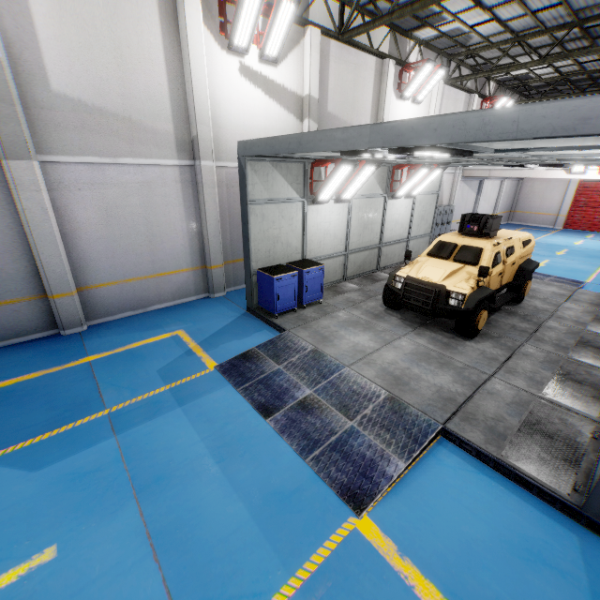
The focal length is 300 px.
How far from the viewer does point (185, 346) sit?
7.16m

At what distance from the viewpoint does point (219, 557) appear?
3252mm

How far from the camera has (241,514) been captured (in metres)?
3.67

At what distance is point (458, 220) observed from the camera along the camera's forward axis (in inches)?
806

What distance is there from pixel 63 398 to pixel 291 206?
267 inches

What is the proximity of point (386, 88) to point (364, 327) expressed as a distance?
10.3 metres

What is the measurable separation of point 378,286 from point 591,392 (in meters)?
6.09

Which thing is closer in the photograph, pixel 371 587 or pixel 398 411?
pixel 371 587

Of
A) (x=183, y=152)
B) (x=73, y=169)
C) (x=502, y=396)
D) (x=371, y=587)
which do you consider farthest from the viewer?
(x=183, y=152)

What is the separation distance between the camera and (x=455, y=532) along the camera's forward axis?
352 cm

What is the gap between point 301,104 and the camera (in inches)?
397

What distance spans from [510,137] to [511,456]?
4148 mm

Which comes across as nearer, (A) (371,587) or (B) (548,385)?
(A) (371,587)

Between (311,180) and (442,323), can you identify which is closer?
(442,323)

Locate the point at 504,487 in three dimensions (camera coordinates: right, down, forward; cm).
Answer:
(276, 252, 404)

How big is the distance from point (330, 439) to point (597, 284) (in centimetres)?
1354

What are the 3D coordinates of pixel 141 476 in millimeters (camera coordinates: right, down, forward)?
(-2168, 2411, 4094)

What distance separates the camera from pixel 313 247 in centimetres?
962

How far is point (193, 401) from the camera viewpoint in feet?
17.9

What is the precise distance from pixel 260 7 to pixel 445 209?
45.7 ft

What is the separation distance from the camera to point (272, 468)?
4.24 metres

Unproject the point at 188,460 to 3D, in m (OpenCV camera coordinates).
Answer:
(-1.60, 2.32, 4.33)

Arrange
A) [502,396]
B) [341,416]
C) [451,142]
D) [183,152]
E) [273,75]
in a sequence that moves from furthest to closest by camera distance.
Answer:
[273,75] → [183,152] → [502,396] → [341,416] → [451,142]
